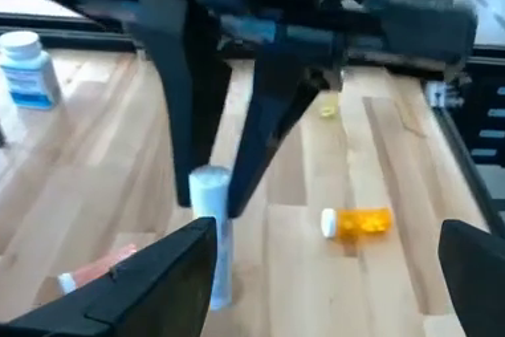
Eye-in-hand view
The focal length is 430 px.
Euclidean distance to the white cap located at (x=329, y=214) from fingertips - 29.1 centimeters.
